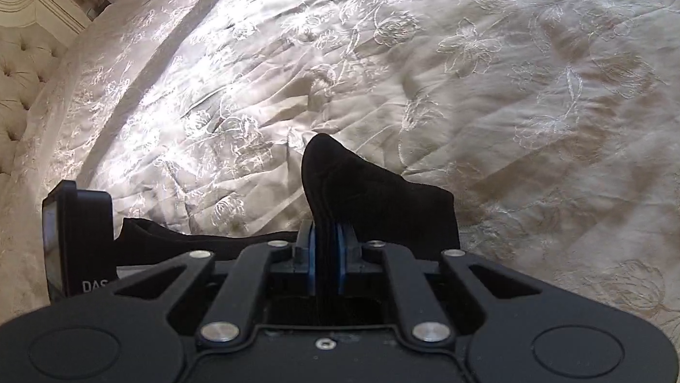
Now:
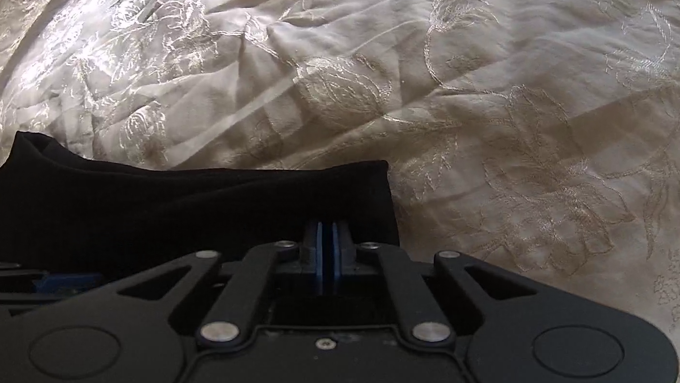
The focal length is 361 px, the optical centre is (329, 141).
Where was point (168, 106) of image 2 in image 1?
[244, 195]
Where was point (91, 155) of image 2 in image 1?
[188, 231]
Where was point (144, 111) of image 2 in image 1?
[227, 200]
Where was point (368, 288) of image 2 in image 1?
on the gripper
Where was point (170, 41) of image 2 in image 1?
[237, 148]
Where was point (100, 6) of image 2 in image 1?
[170, 115]
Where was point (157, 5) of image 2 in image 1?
[220, 119]
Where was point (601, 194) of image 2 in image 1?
[506, 222]
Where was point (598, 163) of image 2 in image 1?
[505, 203]
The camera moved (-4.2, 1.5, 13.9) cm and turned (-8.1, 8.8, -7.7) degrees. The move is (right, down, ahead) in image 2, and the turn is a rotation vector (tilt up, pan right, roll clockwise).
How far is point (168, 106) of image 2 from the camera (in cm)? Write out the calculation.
In image 1: (244, 195)
Lens distortion: too large to triangulate
Depth ≈ 25.9 cm
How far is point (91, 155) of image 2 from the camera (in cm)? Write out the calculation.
In image 1: (188, 231)
Lens distortion: too large to triangulate
Depth ≈ 27.9 cm
